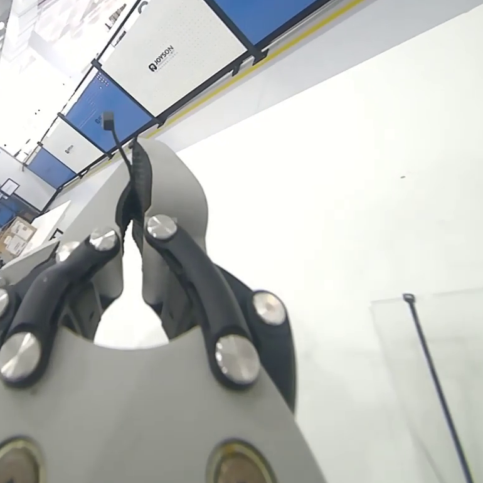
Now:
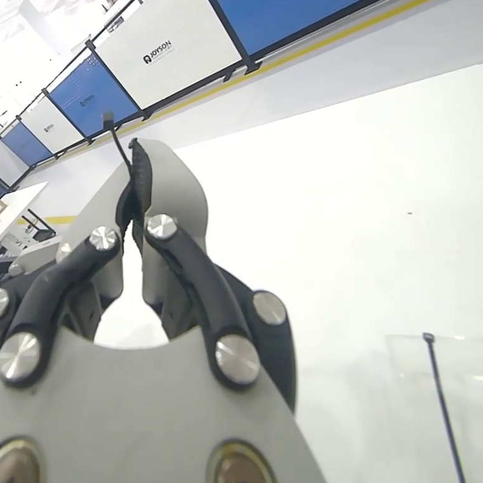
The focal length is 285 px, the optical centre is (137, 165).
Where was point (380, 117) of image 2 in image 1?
[369, 83]
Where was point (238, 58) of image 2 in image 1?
[243, 49]
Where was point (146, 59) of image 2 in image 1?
[151, 67]
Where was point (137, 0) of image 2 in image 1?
[136, 11]
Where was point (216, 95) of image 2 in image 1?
[226, 90]
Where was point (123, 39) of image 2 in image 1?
[127, 52]
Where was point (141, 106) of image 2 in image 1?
[154, 114]
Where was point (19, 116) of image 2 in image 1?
[41, 143]
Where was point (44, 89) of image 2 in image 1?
[60, 113]
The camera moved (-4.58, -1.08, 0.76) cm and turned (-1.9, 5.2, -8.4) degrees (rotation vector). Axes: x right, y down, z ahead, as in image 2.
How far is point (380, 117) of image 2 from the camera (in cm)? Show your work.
Match in image 1: (369, 83)
Lens distortion: small
Without the rotation = (369, 83) rotated by (1.9, -5.2, 8.4) degrees = (340, 110)
Parallax in x = 340 − 380 = -40 px
Pixels from centre = 340 − 137 = 203 px
Depth = (focal length × move right − pixels from centre × move ahead) ÷ parallax = (285 × (-4.58) − 203 × 0.76) ÷ (-40) = (-1305.3 − 154.28) ÷ (-40) = -1459.58 ÷ (-40) = 36.5 cm
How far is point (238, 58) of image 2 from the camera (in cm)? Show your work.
Match in image 1: (243, 49)
Lens distortion: small
Without the rotation = (243, 49) rotated by (1.9, -5.2, 8.4) degrees = (232, 56)
Parallax in x = 232 − 238 = -6 px, too small to triangulate
Depth by eye ≈ 236.4 cm
